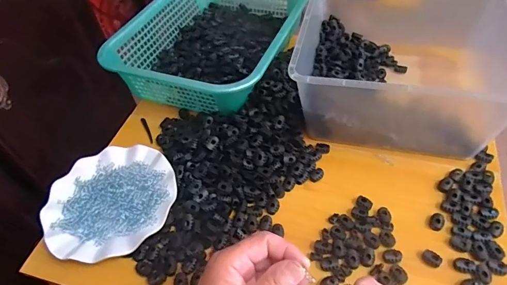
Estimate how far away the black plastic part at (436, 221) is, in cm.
45.3
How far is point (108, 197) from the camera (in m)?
0.501
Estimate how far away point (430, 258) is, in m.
0.417
